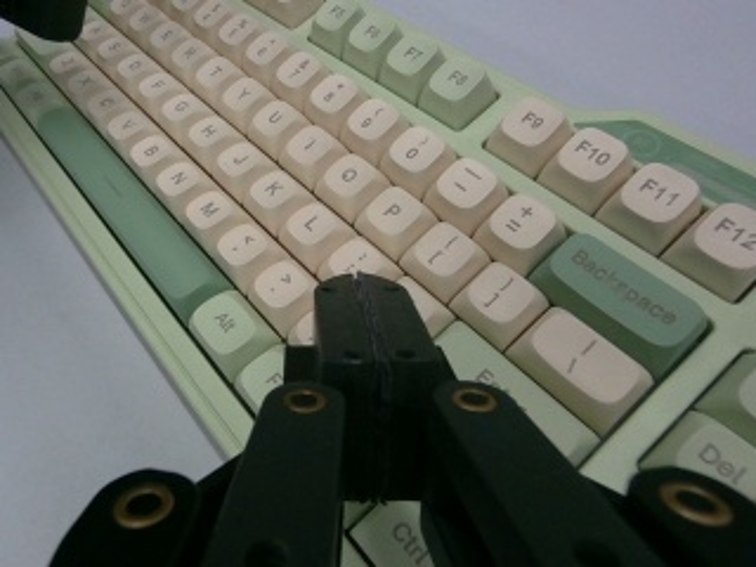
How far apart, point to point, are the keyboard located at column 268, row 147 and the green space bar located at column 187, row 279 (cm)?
5.5
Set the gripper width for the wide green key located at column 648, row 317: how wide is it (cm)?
1.7
